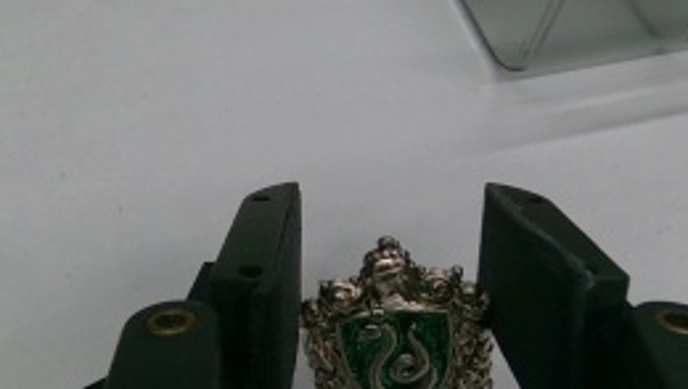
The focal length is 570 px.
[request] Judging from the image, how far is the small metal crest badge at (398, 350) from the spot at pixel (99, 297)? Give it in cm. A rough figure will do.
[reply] about 8 cm
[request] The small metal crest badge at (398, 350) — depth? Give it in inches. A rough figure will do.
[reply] about 4 in
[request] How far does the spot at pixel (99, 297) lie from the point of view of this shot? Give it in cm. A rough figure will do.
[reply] about 14 cm
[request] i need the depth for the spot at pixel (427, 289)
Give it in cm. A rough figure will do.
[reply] about 10 cm
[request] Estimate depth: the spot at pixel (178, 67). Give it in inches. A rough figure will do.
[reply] about 7 in
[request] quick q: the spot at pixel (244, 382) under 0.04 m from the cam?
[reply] no
